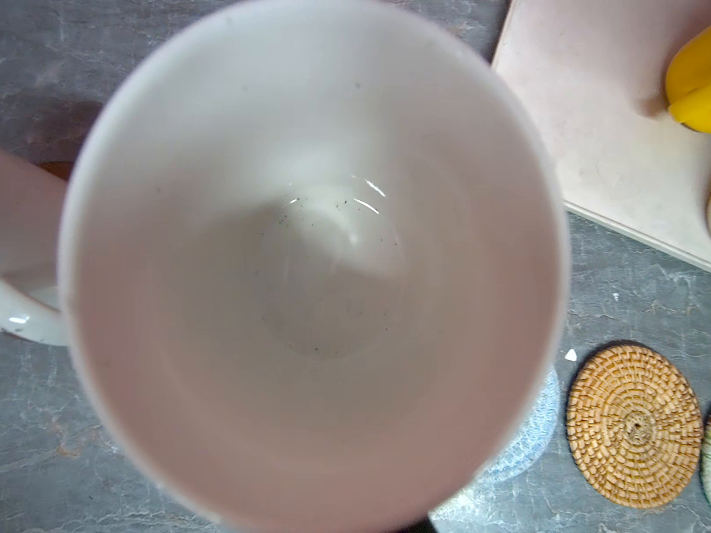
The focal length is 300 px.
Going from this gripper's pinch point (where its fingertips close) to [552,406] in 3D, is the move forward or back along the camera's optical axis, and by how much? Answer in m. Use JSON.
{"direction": "forward", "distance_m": 0.126}

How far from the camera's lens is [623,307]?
24.2 centimetres

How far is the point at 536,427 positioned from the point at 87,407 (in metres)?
0.304

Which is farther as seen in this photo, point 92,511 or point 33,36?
point 33,36

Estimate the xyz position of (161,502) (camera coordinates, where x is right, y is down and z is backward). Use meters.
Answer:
(-0.124, 0.141, -0.190)

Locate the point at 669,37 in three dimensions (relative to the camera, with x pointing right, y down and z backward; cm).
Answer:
(27.8, -19.0, -27.1)

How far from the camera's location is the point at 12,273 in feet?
0.413

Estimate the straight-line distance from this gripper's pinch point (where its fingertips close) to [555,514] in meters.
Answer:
0.224

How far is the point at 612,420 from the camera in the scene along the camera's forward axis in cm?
22.6

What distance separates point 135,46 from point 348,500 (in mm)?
300

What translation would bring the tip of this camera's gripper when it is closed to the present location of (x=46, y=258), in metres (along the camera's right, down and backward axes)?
(-0.147, -0.054, -0.047)

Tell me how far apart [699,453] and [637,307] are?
0.365 ft

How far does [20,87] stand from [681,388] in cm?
52.9

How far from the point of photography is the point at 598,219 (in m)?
0.234

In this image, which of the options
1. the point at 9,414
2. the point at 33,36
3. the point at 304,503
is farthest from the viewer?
the point at 33,36

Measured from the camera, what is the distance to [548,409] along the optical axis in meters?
0.220

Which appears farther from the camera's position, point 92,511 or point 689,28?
point 689,28

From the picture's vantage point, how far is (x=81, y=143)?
20.7cm

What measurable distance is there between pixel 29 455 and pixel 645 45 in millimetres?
549

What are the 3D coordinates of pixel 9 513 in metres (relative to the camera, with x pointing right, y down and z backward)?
(-0.212, 0.141, -0.180)

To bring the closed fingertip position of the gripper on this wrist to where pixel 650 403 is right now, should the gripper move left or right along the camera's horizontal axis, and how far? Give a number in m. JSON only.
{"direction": "right", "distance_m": 0.225}

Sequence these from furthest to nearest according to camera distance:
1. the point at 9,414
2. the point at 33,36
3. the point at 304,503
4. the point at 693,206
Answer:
the point at 693,206 > the point at 33,36 > the point at 9,414 > the point at 304,503

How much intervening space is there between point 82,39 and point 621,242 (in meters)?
0.440

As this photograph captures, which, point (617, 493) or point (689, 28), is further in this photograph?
point (689, 28)

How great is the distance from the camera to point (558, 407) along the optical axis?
8.70 inches

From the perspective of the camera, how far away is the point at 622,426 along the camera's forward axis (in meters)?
0.227

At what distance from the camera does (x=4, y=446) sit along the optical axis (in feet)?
0.599
